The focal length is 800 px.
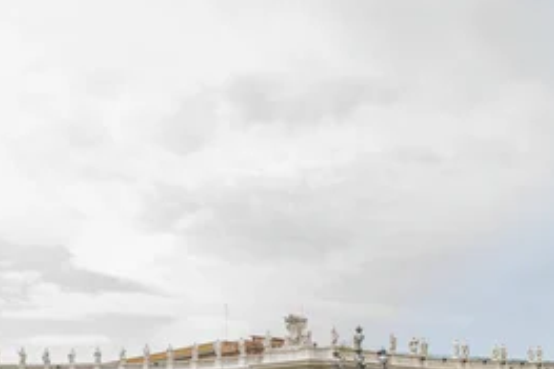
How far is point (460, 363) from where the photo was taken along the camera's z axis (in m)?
62.2

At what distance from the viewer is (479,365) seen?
206 ft

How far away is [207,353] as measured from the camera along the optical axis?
228ft

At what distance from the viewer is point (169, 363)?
59.0 meters

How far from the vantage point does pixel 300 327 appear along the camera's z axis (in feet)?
193

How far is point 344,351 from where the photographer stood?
53.9 m

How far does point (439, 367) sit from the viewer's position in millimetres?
60376

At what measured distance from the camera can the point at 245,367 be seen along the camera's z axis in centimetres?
5672

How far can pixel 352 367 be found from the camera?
50.2m
